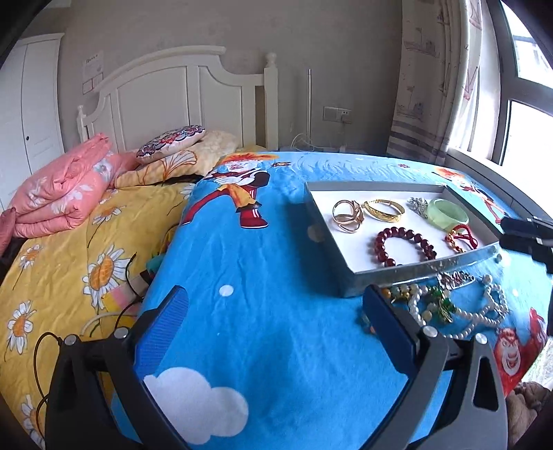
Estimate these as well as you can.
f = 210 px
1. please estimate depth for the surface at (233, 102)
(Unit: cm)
In camera coordinates, the surface at (233, 102) has a depth of 101.7cm.
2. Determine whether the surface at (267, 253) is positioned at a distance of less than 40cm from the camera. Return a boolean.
True
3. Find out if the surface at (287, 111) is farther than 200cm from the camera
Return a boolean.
False
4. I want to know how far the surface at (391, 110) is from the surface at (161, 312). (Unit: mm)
Between the surface at (391, 110) and the surface at (161, 312), the distance is 1406mm.
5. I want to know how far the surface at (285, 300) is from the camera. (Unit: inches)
The surface at (285, 300) appears at a camera distance of 6.7in.
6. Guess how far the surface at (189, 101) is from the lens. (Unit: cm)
In camera coordinates, the surface at (189, 101) has a depth of 100.3cm.
